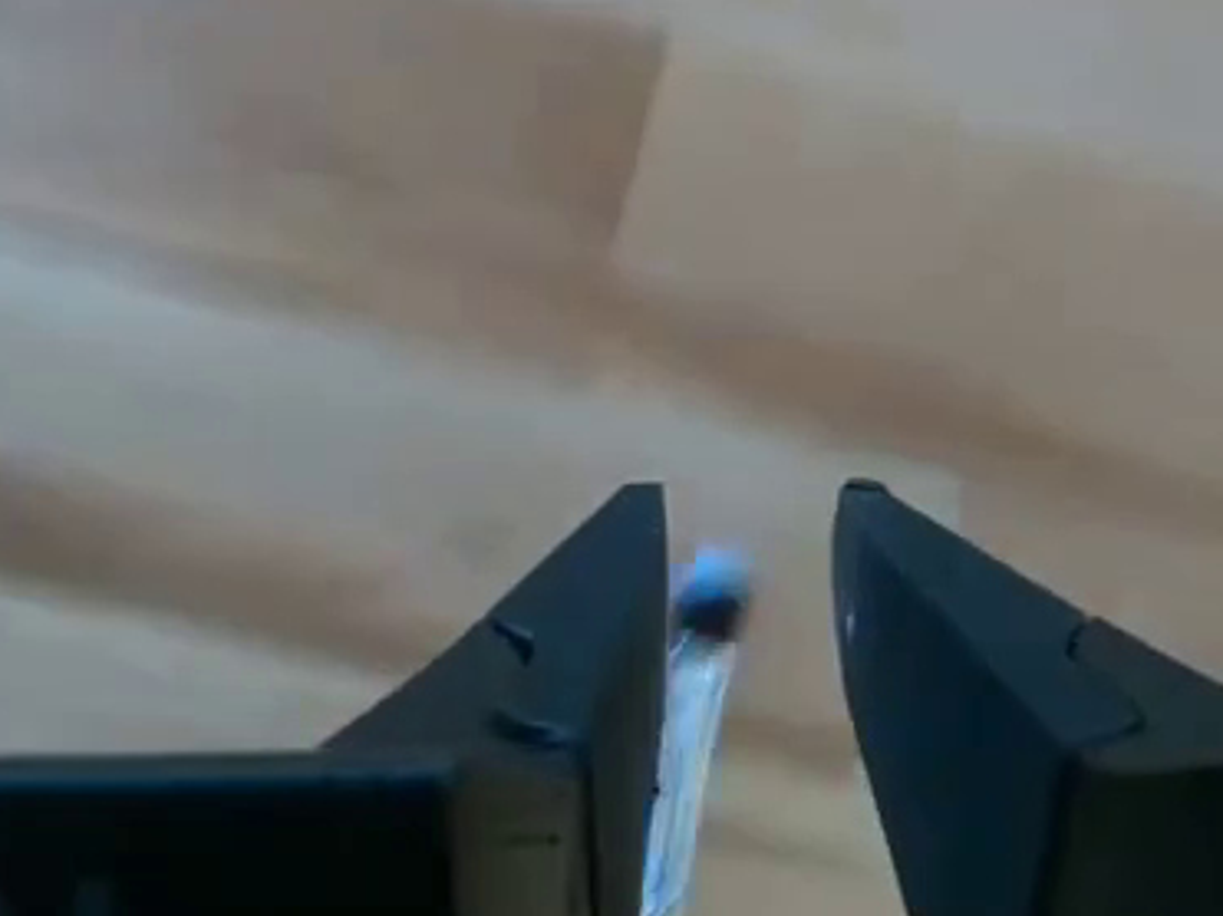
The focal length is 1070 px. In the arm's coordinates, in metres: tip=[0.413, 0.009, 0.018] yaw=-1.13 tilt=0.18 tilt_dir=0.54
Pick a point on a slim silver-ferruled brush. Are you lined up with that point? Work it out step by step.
Slim silver-ferruled brush: at (713, 598)
Going straight down, the gripper lands at: (754, 450)
Error right in the image ≈ -0.004 m
Error up in the image ≈ -0.019 m
Image right, in the arm's axes = (cos(yaw), sin(yaw)) = (cos(-1.13), sin(-1.13)) = (0.427, -0.904)
Image up, in the arm's axes = (-sin(yaw), cos(yaw)) = (0.904, 0.427)
Move = error right × image right + error up × image up = -0.004 × (0.427, -0.904) + (-0.019) × (0.904, 0.427) = (-0.019, -0.004) m
Target = tip + move = (0.413, 0.009) + (-0.019, -0.004) = (0.394, 0.005) m
Length of the move = √((-0.019)² + (-0.004)²) = 0.019 m
Lined up (within 0.02 m)? 0.019 < 0.02, so yes
